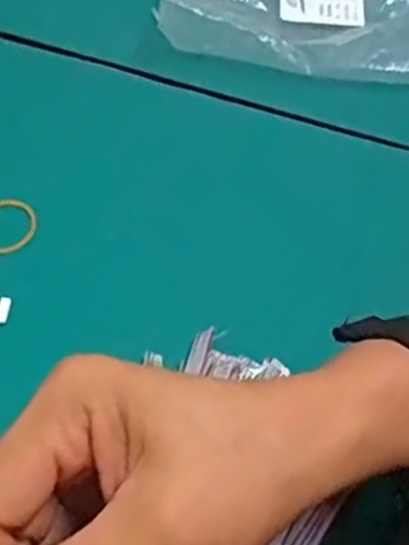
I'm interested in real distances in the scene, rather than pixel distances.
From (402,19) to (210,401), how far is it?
1.284 ft

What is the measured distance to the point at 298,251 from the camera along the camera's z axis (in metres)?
0.539

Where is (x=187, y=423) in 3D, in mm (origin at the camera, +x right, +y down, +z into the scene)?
(-5, 42, 218)

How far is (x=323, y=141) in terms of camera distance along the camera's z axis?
0.470m

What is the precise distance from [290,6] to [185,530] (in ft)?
1.390

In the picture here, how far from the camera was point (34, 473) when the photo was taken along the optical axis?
0.210 meters

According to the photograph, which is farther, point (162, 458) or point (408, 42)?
point (408, 42)

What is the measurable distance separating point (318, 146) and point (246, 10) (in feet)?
0.387

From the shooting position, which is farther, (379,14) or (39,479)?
(379,14)

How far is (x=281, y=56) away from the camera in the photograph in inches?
18.97

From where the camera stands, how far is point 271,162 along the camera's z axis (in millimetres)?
501

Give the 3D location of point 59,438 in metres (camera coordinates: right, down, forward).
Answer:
(-0.039, 0.045, 0.214)

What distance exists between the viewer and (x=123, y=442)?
0.216 metres

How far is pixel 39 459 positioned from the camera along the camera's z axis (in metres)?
0.211

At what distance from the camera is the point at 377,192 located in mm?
483

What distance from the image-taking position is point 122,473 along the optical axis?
215 millimetres

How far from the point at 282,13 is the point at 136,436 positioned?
1.313ft

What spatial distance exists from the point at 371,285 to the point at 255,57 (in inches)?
7.02

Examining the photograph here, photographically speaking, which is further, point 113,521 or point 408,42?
point 408,42

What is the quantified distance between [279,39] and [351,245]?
148 mm

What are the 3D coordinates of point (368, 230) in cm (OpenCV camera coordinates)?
(11.1, -2.8, 50.9)
